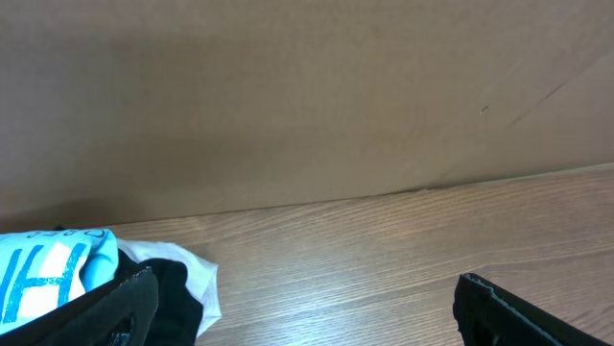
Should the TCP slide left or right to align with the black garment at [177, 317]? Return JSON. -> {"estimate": "left"}
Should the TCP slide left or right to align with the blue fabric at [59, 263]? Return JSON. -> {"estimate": "left"}
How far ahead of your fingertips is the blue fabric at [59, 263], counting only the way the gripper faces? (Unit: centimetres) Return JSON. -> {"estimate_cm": 10.9}
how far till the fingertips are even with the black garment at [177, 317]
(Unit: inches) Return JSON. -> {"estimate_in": 6.2}
